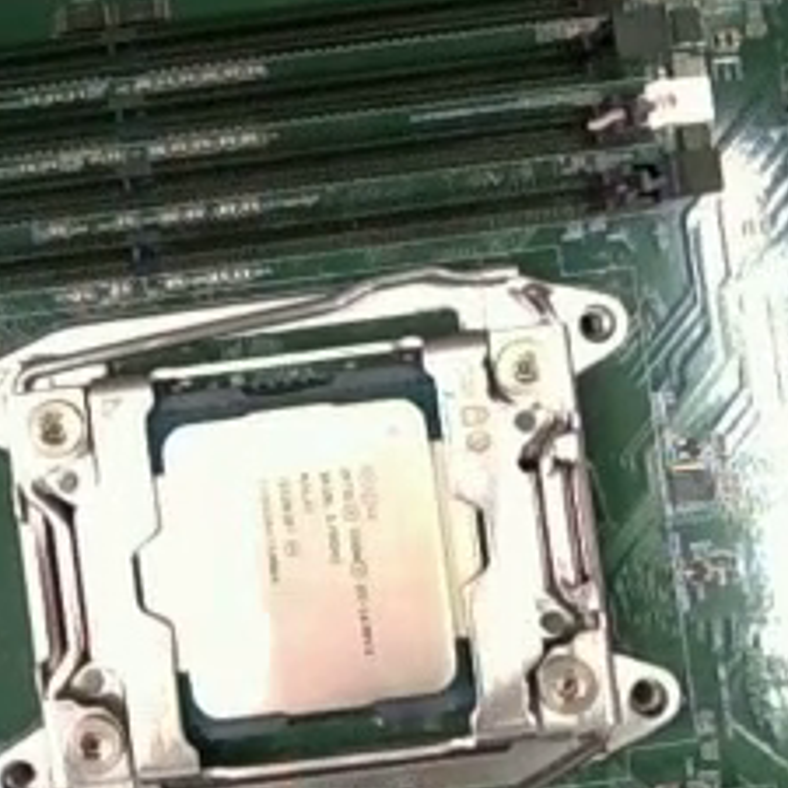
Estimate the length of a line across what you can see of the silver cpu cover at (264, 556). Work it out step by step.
Physical size ≈ 8.3 cm
Opposite edges: (28, 588), (591, 513)
Size in pixels = √((591 − 28)² + (588 − 513)²) = 568 px
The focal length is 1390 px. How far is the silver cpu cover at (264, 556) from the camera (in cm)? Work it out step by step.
Depth = focal length × physical size ÷ size in pixels = 1390 × 8.3 ÷ 568 = 20.3 cm
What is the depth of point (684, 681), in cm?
20.5
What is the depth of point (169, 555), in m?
0.200
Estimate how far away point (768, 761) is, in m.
0.205
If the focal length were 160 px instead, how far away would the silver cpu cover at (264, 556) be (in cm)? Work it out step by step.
Depth = focal length × physical size ÷ size in pixels = 160 × 8.3 ÷ 568 = 2.3 cm
